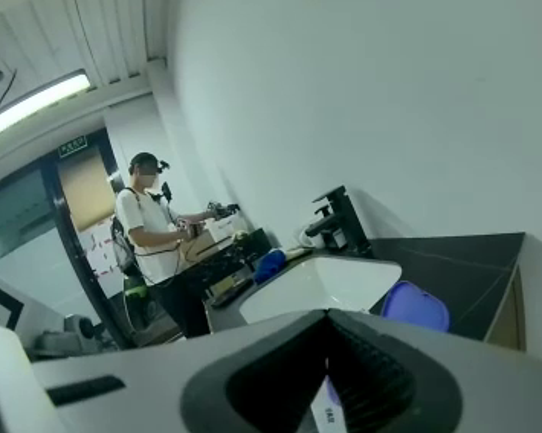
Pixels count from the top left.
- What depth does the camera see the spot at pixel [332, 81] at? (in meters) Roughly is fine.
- 0.48m.
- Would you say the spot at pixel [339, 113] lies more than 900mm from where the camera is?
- No.
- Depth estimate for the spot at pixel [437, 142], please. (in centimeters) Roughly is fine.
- 32cm.
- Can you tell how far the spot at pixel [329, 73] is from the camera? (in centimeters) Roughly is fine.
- 47cm.
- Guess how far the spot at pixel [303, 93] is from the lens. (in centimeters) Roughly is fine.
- 59cm.
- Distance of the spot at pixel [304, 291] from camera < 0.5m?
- No.
